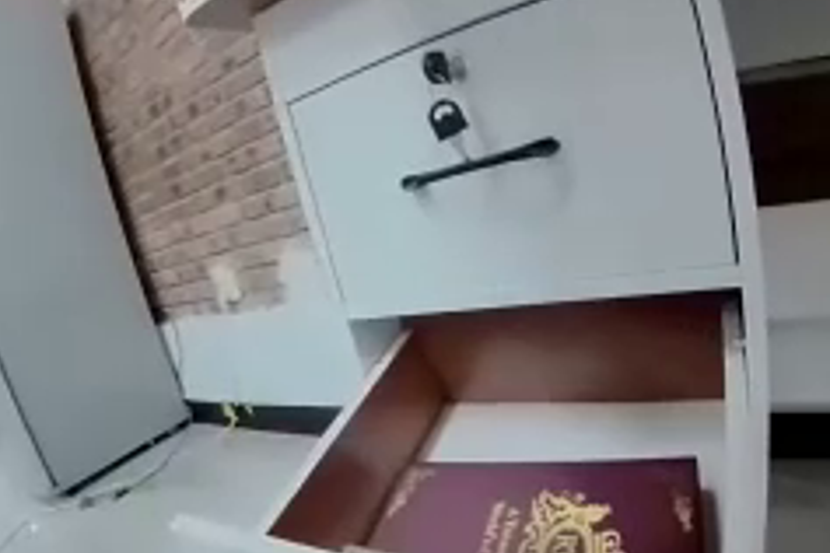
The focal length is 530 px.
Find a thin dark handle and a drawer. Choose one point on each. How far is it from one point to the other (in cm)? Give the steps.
Thin dark handle: at (544, 145), depth ≈ 29.4 cm
Drawer: at (583, 89), depth ≈ 28.2 cm
Difference across the image ≈ 3.8 cm
Depth difference = 29.4 - 28.2 = 1.2 cm
Total distance = √(difference across the image² + depth difference²) = √(3.8² + 1.2²) = 4.0 cm
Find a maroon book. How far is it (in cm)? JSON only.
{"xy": [614, 530], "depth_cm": 29.3}
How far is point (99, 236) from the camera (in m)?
1.465
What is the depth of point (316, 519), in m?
0.372
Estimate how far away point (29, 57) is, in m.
1.274
